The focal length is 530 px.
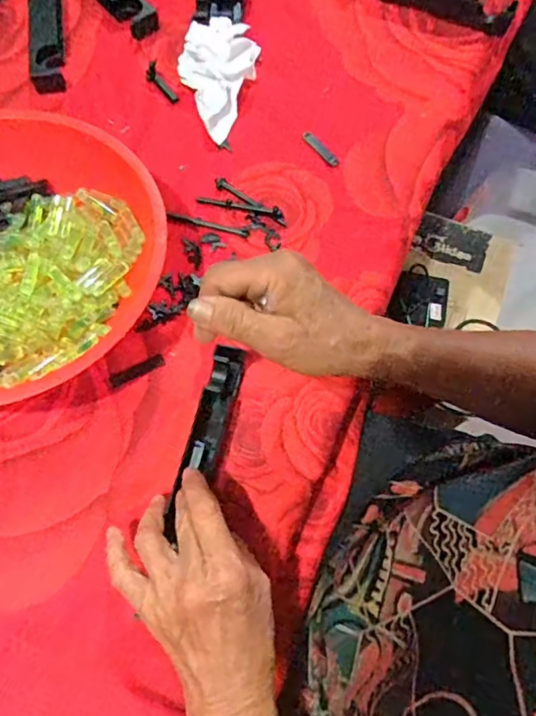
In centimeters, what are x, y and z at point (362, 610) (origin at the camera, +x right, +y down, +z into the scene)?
(5.9, 15.8, 34.4)

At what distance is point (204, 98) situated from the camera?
1.720 feet

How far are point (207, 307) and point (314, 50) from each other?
42.2 cm

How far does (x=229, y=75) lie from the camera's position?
0.52 meters

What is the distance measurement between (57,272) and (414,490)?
325 millimetres

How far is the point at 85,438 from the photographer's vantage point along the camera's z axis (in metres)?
0.41

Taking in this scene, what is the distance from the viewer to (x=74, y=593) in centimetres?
36.3

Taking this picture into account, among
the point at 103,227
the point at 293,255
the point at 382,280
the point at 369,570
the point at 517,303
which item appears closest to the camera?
the point at 293,255

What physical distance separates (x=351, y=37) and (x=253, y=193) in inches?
10.02

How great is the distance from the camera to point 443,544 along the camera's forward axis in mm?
307

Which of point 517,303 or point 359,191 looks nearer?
point 359,191

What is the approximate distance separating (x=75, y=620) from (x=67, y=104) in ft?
1.55

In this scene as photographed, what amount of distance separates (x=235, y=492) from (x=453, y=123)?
0.44 metres

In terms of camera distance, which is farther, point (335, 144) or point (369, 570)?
point (335, 144)

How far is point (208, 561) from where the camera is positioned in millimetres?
312

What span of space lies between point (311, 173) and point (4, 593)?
43.1 centimetres

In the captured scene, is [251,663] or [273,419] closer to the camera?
[251,663]

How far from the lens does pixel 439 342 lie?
12.82 inches

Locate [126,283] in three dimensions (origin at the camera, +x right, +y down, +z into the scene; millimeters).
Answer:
(-114, -60, 423)

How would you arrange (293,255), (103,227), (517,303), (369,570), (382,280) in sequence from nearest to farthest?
(293,255) → (369,570) → (103,227) → (382,280) → (517,303)

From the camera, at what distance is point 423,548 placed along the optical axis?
0.32m

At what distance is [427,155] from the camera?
0.53 meters

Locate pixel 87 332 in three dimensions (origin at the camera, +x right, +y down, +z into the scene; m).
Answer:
(-0.139, -0.020, 0.403)
